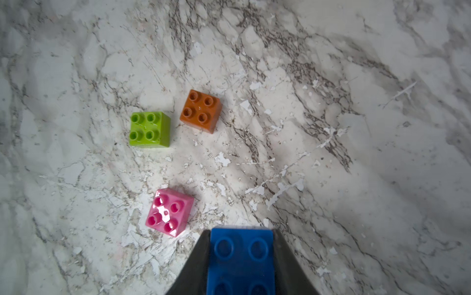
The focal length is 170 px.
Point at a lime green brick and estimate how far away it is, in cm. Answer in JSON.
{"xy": [149, 134], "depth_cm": 16.1}
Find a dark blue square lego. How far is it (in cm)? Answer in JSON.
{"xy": [241, 269], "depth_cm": 7.2}
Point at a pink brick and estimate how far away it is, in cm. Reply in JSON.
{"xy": [167, 217], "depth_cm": 15.0}
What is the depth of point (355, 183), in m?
0.161
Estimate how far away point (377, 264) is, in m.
0.150
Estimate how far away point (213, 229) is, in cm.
8.0
